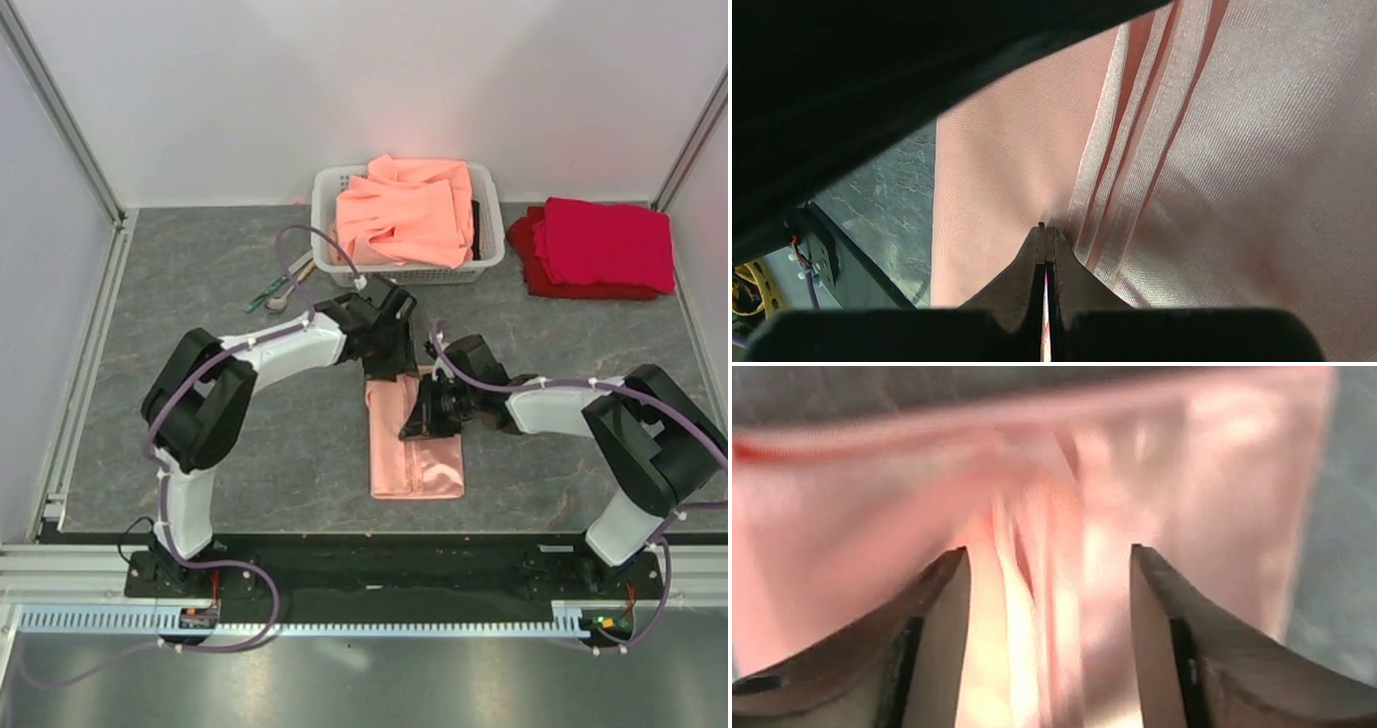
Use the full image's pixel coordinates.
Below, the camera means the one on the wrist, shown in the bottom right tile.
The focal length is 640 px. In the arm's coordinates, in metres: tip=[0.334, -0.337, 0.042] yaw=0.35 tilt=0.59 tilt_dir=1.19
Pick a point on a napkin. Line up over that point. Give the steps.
Napkin: at (1210, 458)
Going straight down, the gripper lands at: (1013, 519)
Gap right in the picture ≈ 0.062 m
Gap up in the picture ≈ 0.006 m
Picture right, in the arm's axes = (cos(yaw), sin(yaw)) = (cos(0.35), sin(0.35)) = (0.939, 0.343)
Picture up, in the arm's axes = (-sin(yaw), cos(yaw)) = (-0.343, 0.939)
Move = gap right × picture right + gap up × picture up = 0.062 × (0.939, 0.343) + 0.006 × (-0.343, 0.939) = (0.056, 0.027) m
Goal = tip + move = (0.334, -0.337) + (0.056, 0.027) = (0.390, -0.310) m
Length of the move = √(0.056² + 0.027²) = 0.062 m
Lined up already (within 0.02 m)? 0.062 ≥ 0.02, so no
